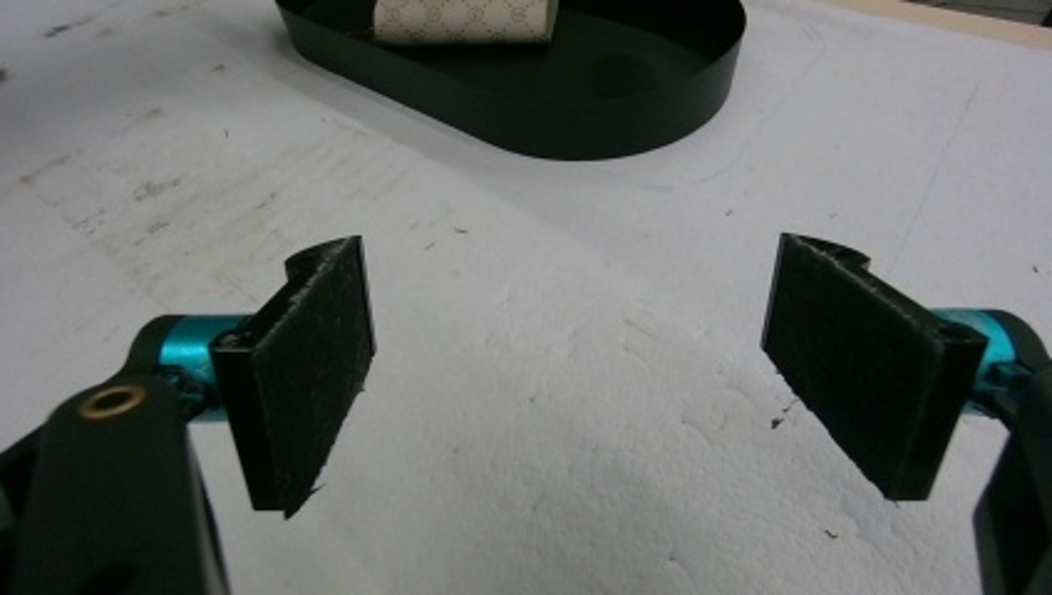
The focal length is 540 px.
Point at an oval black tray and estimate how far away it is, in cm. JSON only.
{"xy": [658, 43], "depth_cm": 29.8}
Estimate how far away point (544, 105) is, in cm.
22.3
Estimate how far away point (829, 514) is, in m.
0.138
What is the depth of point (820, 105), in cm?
25.3
